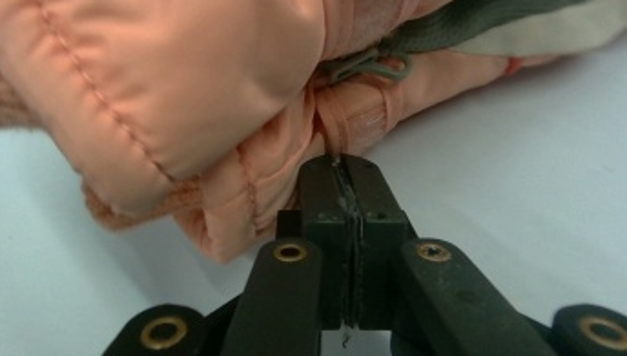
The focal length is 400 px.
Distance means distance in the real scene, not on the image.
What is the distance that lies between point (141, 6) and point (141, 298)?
93 millimetres

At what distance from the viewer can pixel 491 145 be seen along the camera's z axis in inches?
5.26

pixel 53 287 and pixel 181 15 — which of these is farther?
pixel 53 287

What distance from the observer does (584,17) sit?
0.440 feet

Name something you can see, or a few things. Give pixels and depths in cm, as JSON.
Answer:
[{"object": "glove", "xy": [190, 64], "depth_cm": 7.6}]

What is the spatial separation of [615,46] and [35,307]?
0.731ft

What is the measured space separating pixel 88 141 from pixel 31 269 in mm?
94

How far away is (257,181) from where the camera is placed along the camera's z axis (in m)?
0.099

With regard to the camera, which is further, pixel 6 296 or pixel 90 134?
pixel 6 296

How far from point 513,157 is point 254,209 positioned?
0.286 feet

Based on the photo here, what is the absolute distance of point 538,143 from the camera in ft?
0.432

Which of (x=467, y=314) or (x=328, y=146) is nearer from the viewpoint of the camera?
(x=467, y=314)

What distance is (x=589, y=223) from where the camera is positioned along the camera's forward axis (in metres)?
0.118

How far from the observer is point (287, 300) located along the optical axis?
0.059m

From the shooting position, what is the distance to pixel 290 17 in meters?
0.081

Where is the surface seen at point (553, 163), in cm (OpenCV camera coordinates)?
(7.6, -0.5, 12.7)

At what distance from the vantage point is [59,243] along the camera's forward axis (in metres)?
0.139

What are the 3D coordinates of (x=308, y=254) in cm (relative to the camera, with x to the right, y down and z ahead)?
(-0.1, 1.3, 6.9)
